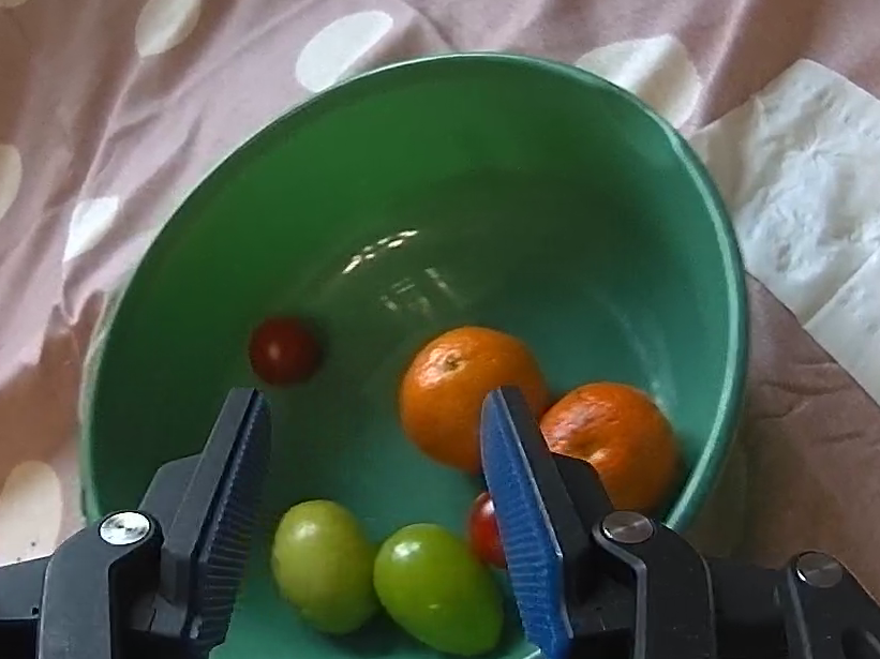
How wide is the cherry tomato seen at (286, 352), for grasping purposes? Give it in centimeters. Looks like 2.9cm.
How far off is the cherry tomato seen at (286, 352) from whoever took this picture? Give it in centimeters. I'd estimate 25.1cm.
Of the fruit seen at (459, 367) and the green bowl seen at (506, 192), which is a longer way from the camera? The green bowl.
